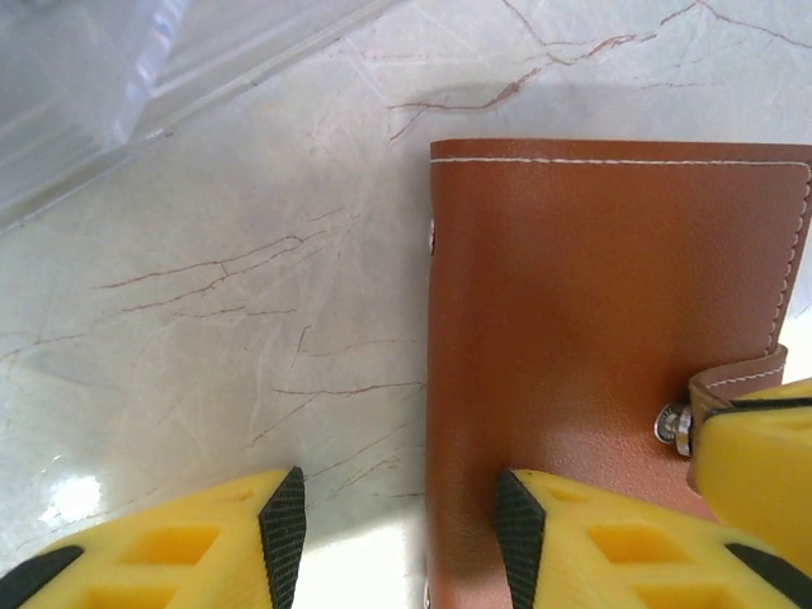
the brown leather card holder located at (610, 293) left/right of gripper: right
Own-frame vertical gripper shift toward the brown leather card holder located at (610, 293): up
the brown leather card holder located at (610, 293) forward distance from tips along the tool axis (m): 0.009
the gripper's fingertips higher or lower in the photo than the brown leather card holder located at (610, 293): lower
